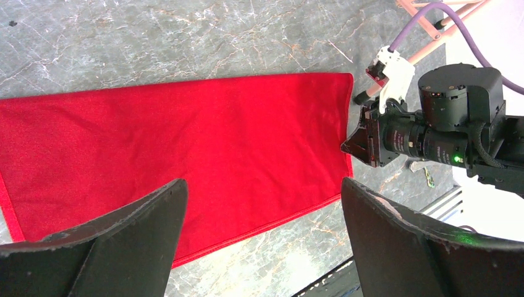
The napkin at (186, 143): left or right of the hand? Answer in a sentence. It's left for the napkin at (186, 143).
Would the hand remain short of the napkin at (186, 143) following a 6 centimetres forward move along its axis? Yes.
